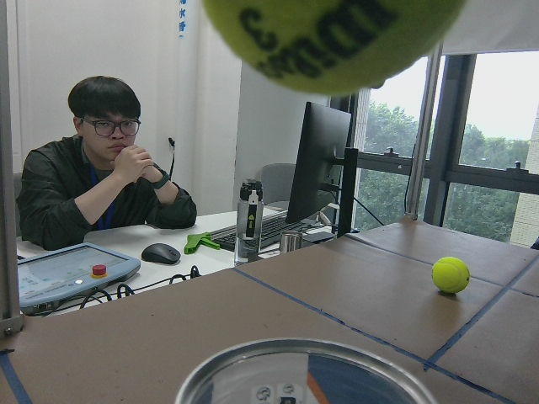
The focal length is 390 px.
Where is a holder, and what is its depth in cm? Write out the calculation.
Position in the image: (302, 347)
Opposite edges: (193, 371), (406, 371)
Apparent size = 406 − 193 = 213 px
Actual size ≈ 25.9 cm
Distance from the camera = focal length × actual size ÷ apparent size = 390 × 25.9 ÷ 213 = 47.4 cm
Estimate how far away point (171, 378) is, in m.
0.44
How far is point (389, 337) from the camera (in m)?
0.56
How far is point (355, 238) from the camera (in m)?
1.06
